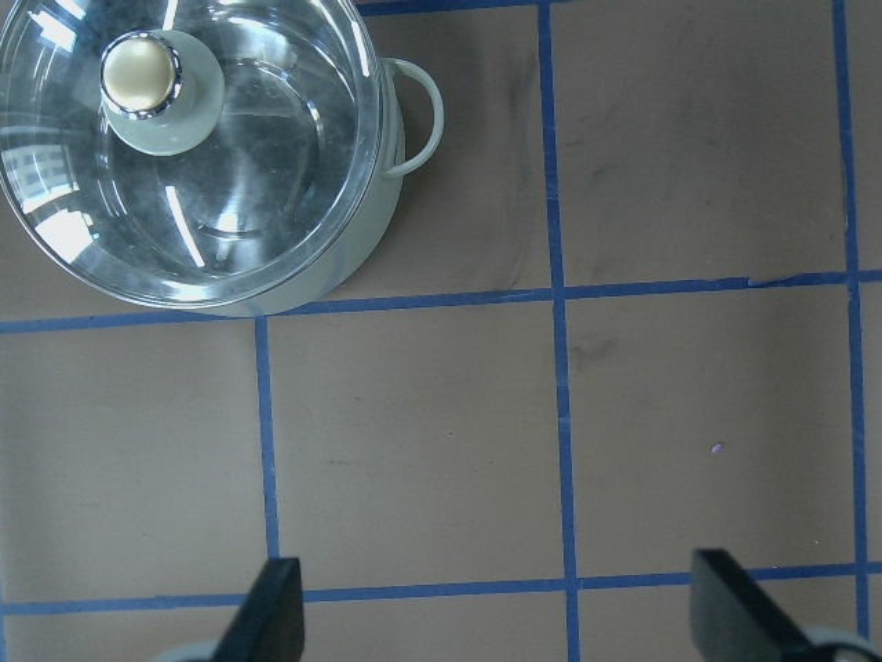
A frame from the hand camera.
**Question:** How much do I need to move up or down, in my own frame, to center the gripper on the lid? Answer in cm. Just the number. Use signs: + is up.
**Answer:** 14

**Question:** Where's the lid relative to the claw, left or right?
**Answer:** left

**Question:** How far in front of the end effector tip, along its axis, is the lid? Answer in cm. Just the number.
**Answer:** 21

